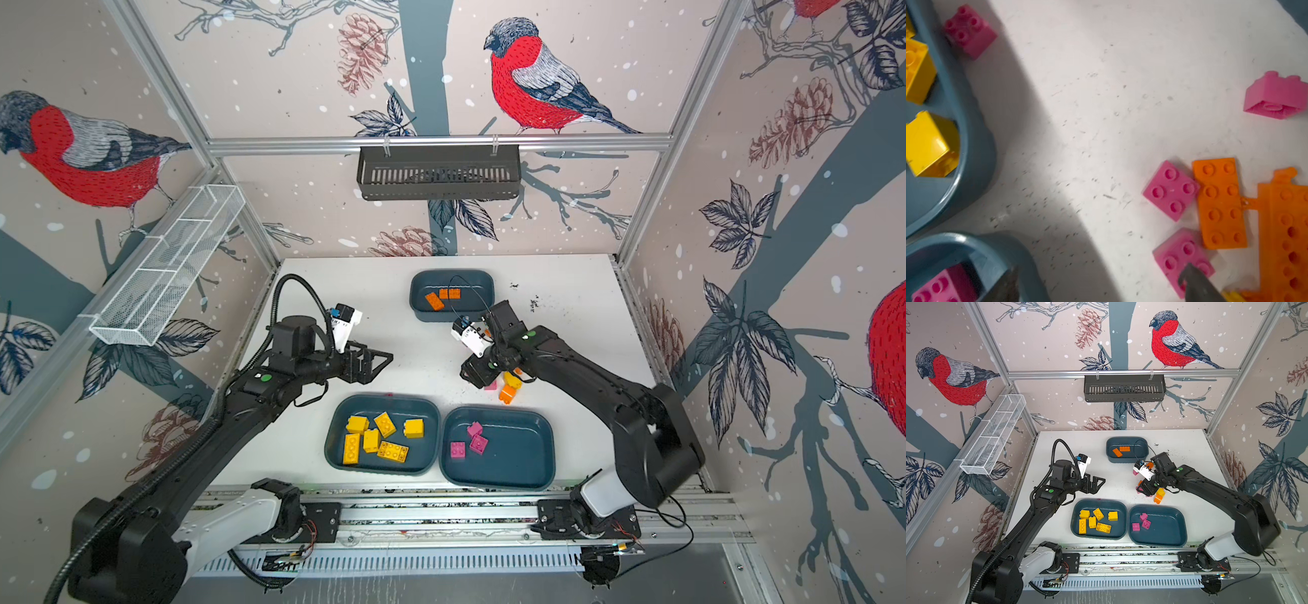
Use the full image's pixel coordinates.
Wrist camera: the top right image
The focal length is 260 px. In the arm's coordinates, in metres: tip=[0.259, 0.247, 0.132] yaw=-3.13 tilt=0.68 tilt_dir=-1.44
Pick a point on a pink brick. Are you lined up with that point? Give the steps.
Pink brick: pixel (1173, 253)
Going straight down, the gripper lands at: (1115, 231)
Offset right in the picture ≈ 0.043 m
Offset up in the picture ≈ -0.012 m
Picture right, in the arm's axes = (cos(yaw), sin(yaw)) = (cos(-3.13), sin(-3.13)) = (-1.000, -0.012)
Picture up, in the arm's axes = (-sin(yaw), cos(yaw)) = (0.012, -1.000)
Move = offset right × picture right + offset up × picture up = 0.043 × (-1.000, -0.012) + (-0.012) × (0.012, -1.000) = (-0.043, 0.011) m
Target = tip + move = (0.259, 0.247) + (-0.043, 0.011) = (0.216, 0.258) m
Length of the move = √((-0.043)² + 0.011²) = 0.044 m
Lined up (within 0.02 m)? 0.044 ≥ 0.02, so no
